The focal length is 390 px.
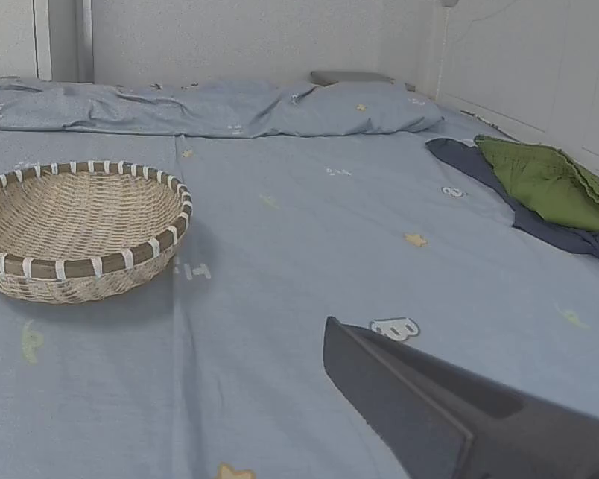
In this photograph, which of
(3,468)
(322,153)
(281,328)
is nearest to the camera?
(3,468)

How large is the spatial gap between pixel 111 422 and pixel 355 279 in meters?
0.313

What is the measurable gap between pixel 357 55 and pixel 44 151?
5.864 ft

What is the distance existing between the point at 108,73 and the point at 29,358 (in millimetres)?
1747

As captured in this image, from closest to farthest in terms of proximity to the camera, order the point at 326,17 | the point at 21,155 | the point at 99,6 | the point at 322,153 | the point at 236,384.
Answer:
the point at 236,384 → the point at 21,155 → the point at 322,153 → the point at 99,6 → the point at 326,17

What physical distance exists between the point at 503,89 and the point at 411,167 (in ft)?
2.254

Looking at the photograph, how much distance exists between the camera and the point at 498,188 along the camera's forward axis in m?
0.795

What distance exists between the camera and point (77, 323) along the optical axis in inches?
13.14

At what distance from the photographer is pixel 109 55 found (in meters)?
1.560

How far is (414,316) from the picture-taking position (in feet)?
1.470

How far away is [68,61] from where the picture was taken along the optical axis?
1308 mm

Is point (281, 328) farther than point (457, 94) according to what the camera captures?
No

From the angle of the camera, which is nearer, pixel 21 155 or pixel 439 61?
pixel 21 155

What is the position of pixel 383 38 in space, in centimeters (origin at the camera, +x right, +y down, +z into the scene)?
(50.6, -102.9, 196.4)

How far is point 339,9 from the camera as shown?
72.31 inches

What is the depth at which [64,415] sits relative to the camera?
0.843 ft

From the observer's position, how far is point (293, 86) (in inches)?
43.43

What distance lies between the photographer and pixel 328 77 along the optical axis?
1.768m

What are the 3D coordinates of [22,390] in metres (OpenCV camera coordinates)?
(-0.207, 0.137, 0.258)

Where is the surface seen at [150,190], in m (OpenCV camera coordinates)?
(-0.193, -0.062, 0.485)

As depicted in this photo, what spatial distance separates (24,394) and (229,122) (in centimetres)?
76.0

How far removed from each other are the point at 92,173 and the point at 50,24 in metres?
1.023

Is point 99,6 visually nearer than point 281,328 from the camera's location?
No
